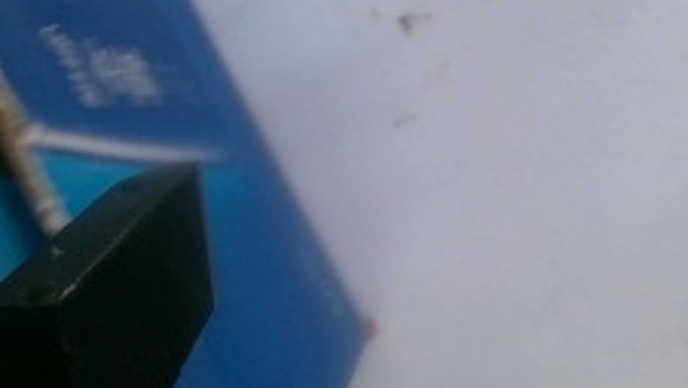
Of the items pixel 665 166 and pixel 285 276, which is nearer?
pixel 285 276

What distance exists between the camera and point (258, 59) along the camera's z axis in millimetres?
293

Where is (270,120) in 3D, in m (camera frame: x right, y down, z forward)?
(-0.031, -0.032, 0.295)

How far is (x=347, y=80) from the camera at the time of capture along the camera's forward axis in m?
0.288

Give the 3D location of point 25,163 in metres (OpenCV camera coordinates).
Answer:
(-0.062, -0.006, 0.135)

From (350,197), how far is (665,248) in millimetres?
139

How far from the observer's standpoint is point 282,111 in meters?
0.294

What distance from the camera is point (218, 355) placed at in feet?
0.560

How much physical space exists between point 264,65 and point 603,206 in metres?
0.159

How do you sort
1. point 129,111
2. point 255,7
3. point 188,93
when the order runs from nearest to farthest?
1. point 129,111
2. point 188,93
3. point 255,7

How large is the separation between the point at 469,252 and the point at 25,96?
19.5 cm

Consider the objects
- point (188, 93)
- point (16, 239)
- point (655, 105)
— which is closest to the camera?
point (16, 239)

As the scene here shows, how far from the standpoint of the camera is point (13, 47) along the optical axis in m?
0.148

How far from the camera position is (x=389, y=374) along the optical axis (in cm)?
30.2

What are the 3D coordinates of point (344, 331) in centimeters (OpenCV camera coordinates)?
(0.1, 5.6, 27.1)

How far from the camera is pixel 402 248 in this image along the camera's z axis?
294 millimetres

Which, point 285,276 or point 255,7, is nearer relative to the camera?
point 285,276

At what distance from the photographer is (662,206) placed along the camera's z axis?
0.897 ft

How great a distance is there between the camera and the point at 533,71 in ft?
0.900

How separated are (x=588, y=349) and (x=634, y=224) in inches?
2.34

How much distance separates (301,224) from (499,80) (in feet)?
0.342

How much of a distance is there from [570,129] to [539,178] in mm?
25

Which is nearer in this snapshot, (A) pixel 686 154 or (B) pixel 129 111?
(B) pixel 129 111
